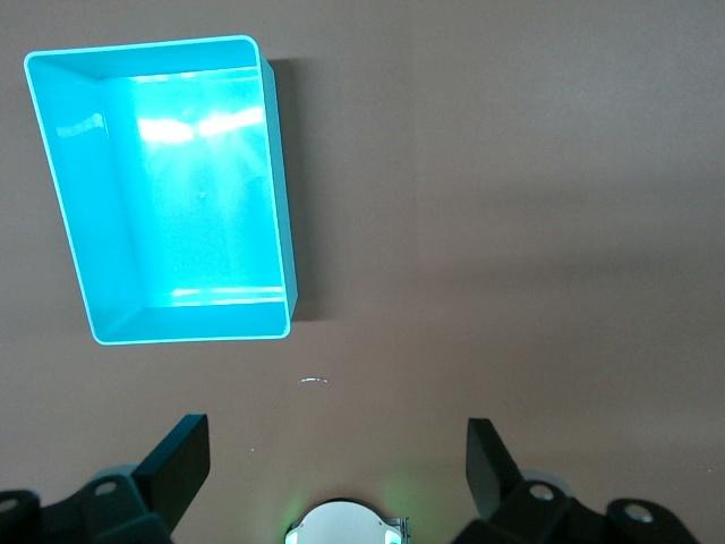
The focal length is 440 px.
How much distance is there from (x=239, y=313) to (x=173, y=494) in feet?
1.551

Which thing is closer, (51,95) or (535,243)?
(51,95)

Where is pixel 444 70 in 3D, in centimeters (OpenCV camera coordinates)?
(9.3, -24.5, 52.0)

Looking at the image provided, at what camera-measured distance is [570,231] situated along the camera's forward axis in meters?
0.569

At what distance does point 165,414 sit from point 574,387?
61.0 centimetres

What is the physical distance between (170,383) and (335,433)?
258 millimetres

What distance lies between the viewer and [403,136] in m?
0.542

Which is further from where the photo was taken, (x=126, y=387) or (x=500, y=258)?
(x=126, y=387)

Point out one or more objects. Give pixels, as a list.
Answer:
- empty teal bin [68,238]

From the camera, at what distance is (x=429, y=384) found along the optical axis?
2.091 feet

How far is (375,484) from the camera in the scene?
69.0 cm

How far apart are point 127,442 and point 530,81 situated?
2.528 ft

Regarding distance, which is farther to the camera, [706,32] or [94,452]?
[94,452]

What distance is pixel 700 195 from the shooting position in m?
0.551

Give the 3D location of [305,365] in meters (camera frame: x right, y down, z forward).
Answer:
(-0.088, 0.128, 0.635)

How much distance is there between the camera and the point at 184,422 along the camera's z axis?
141 millimetres

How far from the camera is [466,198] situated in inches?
22.10

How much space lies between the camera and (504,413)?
64.7cm
